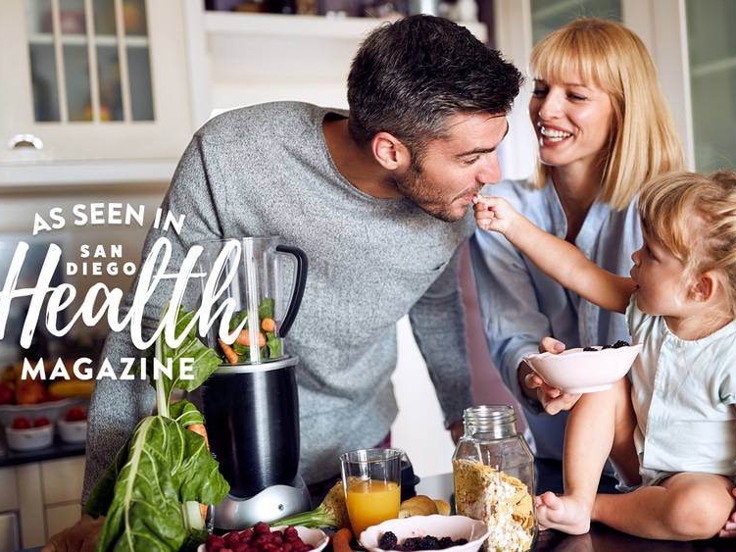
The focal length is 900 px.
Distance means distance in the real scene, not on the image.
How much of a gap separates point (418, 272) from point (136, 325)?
532 mm

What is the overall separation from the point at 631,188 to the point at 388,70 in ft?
1.55

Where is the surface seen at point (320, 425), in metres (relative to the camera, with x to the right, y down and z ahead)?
(-0.09, 0.29, 1.73)

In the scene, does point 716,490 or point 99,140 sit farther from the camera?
point 99,140

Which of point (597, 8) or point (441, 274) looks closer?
point (441, 274)

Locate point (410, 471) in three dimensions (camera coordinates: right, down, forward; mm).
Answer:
(64, 297, 1367)

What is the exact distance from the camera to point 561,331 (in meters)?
1.69

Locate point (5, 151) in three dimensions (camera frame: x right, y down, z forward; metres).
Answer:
(-1.00, -0.34, 2.50)

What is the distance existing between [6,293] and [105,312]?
0.48 meters

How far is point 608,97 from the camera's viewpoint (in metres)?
1.58

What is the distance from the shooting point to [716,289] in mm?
1196

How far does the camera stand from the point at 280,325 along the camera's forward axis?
4.37ft

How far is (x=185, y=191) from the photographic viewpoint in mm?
1558

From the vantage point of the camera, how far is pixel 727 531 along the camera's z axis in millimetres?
1089

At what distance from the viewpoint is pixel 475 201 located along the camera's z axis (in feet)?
4.91

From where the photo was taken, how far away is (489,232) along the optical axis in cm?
170

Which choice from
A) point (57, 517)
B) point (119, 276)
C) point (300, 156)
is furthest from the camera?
point (119, 276)

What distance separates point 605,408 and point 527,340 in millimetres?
429

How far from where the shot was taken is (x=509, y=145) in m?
3.32

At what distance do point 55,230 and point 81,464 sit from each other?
2.88 ft

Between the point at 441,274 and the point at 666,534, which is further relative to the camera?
the point at 441,274

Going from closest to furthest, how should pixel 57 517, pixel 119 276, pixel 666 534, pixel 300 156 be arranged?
1. pixel 666 534
2. pixel 300 156
3. pixel 57 517
4. pixel 119 276

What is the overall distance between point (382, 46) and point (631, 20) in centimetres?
130
